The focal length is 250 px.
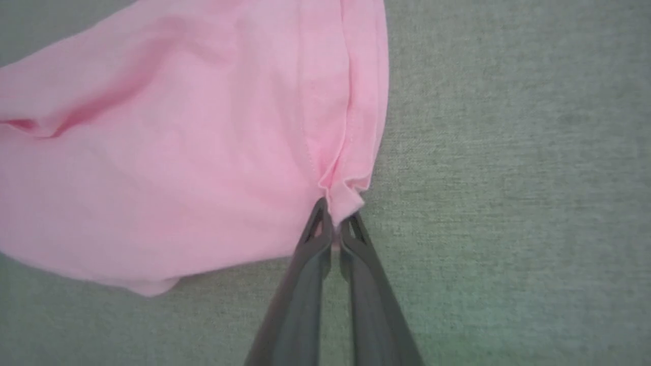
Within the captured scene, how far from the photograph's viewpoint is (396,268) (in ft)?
0.32

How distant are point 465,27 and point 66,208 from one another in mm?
217

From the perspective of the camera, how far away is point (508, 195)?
9.0cm

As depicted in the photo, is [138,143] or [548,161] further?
[138,143]

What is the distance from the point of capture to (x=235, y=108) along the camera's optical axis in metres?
0.12

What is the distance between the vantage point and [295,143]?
10.9 cm

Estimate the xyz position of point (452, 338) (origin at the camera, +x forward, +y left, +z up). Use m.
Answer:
(0.090, -0.046, -0.057)

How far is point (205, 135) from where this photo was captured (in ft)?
0.40

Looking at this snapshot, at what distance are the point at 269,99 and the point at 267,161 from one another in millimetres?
28

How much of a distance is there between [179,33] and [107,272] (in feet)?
0.42

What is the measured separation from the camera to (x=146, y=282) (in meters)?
0.12

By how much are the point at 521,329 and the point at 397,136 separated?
3.21 inches

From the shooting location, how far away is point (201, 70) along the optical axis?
5.02 inches

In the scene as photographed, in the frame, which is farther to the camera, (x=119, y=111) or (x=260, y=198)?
(x=119, y=111)

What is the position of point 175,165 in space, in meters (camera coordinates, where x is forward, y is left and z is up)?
(0.122, 0.073, 0.008)

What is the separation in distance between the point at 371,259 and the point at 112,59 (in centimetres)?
17.1

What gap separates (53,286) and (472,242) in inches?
9.28

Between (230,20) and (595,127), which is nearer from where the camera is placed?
(595,127)

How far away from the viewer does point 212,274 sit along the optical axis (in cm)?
11.9

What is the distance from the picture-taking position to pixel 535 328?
0.273 feet

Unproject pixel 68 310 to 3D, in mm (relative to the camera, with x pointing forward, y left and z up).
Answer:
(143, 154, -78)
